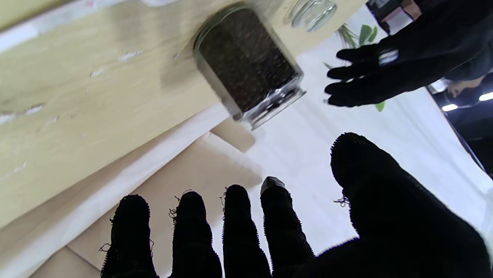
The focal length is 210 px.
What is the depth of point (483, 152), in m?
3.040
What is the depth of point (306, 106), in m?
0.765
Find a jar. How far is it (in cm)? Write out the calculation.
Location: (252, 72)
Edges: (213, 16), (279, 111)
Span in pixels = √((279 - 213)² + (111 - 16)²) = 116 px
Physical span ≈ 14.2 cm
Distance from the camera = focal length · physical span / span in pixels = 210 · 14.2 / 116 = 25.7 cm
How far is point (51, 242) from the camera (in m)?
0.453
